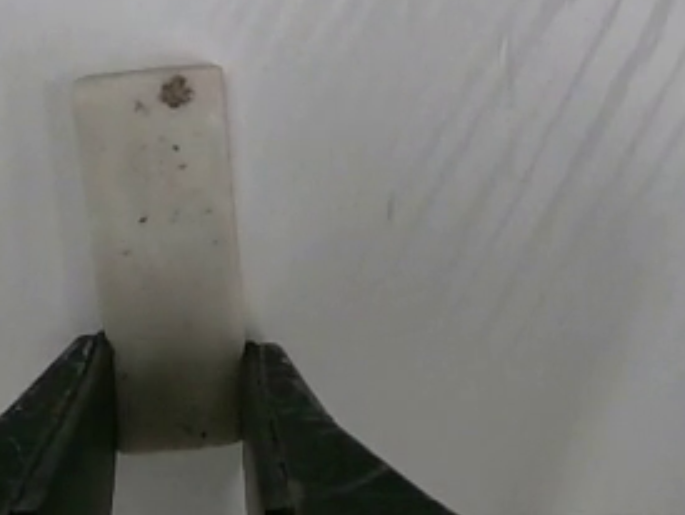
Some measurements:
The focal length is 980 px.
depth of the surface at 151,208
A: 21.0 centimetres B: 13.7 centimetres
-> B
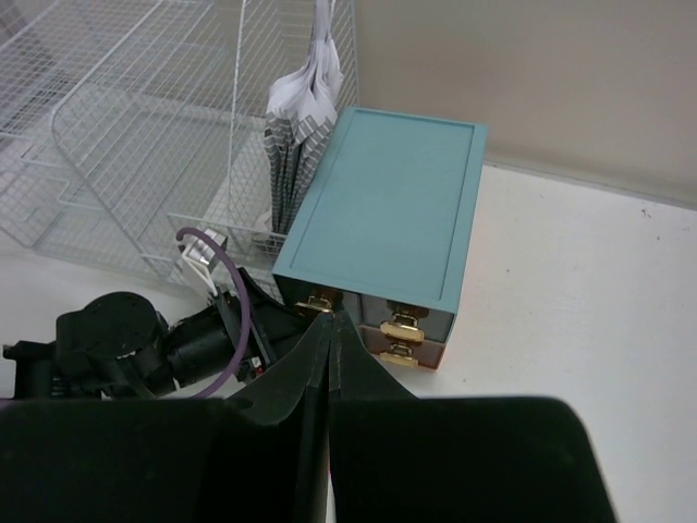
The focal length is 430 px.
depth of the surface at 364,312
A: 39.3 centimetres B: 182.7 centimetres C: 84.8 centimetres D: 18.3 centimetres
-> A
